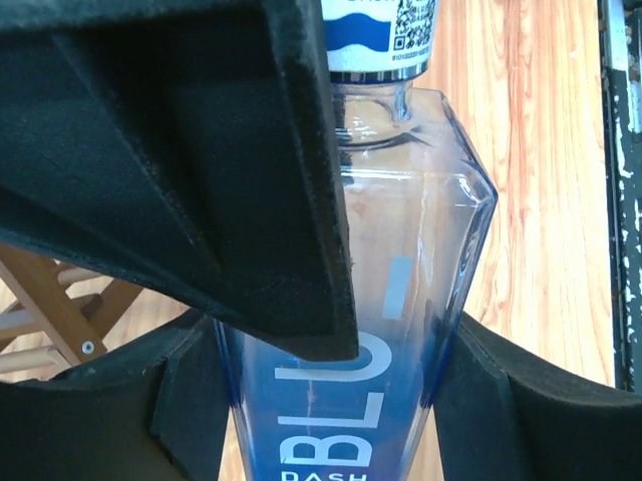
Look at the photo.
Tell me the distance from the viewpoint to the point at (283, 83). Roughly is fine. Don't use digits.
Forty-five millimetres.
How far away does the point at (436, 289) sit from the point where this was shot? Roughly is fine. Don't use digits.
Ninety-four millimetres.
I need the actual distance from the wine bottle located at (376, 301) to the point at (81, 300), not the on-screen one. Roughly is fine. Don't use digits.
Two hundred forty-five millimetres.
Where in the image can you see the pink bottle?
Can't see any pink bottle.
